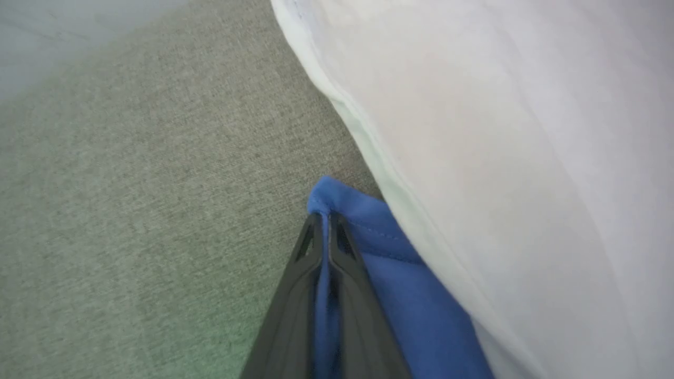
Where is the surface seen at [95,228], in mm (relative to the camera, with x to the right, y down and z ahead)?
(-96, 11, 99)

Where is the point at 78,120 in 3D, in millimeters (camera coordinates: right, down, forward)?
(-115, -36, 111)

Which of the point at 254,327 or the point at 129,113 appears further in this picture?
the point at 129,113

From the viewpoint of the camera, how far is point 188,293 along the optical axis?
0.09 meters

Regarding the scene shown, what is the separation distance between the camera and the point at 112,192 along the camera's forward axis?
0.10 m

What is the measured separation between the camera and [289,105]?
0.10m

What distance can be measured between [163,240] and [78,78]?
9.5 centimetres

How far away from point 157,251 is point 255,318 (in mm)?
45

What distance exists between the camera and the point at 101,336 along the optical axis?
0.09m

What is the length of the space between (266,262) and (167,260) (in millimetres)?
38

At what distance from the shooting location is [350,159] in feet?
0.33

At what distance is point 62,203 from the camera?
0.10 m

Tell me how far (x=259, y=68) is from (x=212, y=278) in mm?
86

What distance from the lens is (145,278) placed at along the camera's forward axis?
0.309ft

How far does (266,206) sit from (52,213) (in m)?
0.09

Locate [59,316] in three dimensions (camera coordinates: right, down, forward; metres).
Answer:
(-0.107, 0.045, 0.094)

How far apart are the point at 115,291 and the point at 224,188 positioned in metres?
0.06

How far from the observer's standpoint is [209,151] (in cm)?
10.2

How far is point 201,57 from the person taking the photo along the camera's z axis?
4.43 inches
